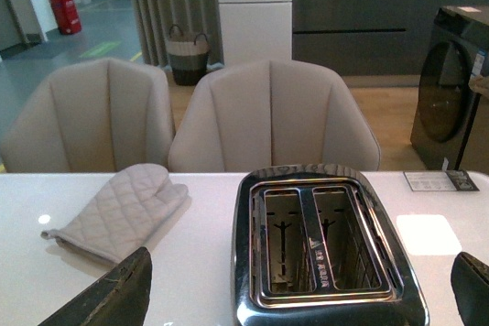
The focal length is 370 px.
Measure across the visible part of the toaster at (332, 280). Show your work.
True size ~ 15.0 cm
Edge pixels: (232, 280), (417, 280)
Apparent size = 417 - 232 = 185 px
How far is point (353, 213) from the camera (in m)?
0.383
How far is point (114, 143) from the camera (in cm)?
99.7
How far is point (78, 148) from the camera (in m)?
0.991
